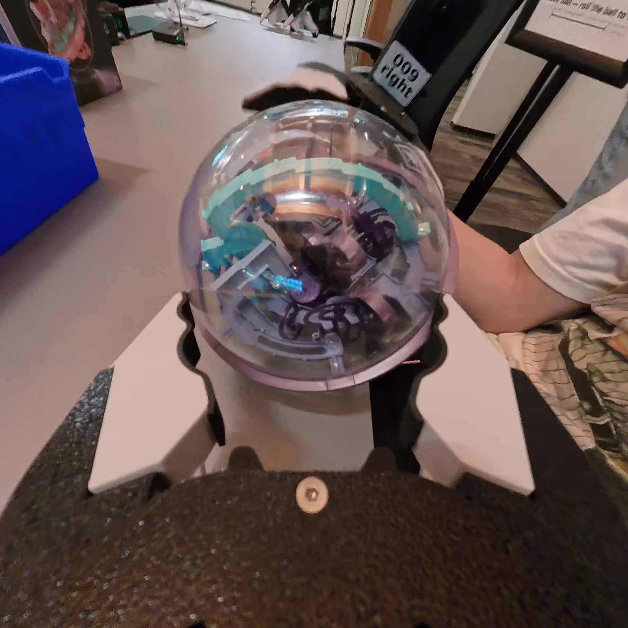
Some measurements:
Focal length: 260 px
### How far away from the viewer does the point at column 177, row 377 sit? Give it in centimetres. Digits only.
8.0

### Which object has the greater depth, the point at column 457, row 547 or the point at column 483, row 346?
point at column 483, row 346

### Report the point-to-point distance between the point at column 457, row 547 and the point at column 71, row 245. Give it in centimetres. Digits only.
33.2

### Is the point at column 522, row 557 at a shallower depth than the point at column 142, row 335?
yes

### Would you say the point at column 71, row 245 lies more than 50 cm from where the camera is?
no

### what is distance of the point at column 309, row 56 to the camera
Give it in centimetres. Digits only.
95.3

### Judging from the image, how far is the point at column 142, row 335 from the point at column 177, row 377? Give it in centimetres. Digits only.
2.9

